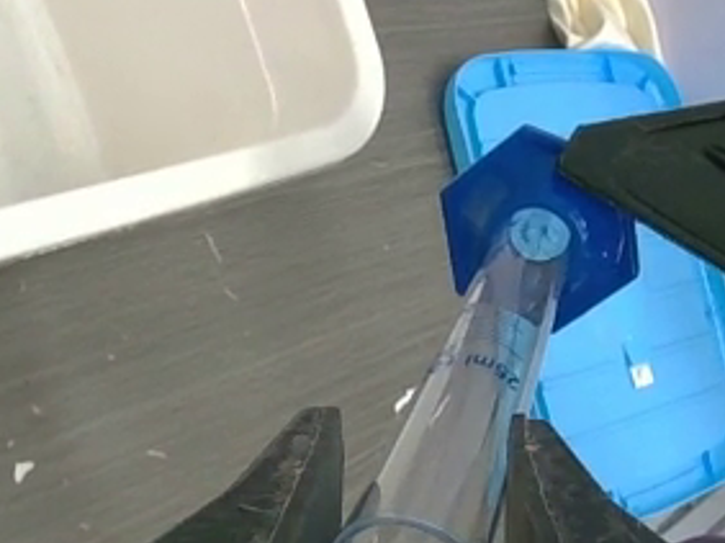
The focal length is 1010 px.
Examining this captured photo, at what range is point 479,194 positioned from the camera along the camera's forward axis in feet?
0.887

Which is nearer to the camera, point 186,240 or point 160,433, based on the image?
point 160,433

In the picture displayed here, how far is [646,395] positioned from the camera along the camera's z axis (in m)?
0.720

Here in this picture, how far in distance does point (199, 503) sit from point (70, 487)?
6.5 cm

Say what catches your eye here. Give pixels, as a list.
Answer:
- clear graduated tube (479, 392)

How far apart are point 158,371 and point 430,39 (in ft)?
1.057

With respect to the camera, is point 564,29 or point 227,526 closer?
point 227,526

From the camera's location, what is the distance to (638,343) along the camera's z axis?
726 mm

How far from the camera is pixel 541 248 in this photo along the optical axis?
0.849ft

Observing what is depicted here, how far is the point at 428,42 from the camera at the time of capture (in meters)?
0.693

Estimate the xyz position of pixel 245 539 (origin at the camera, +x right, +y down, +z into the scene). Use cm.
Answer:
(-1.1, 2.5, 9.5)

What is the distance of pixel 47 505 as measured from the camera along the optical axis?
1.456 ft

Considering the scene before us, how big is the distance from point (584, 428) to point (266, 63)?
376 mm

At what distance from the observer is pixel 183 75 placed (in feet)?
1.467

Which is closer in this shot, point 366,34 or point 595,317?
point 366,34

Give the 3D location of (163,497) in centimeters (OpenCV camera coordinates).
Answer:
(-9.4, 10.7, 48.0)

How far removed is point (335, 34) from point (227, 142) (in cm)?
7.5

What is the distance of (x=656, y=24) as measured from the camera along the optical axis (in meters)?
0.807
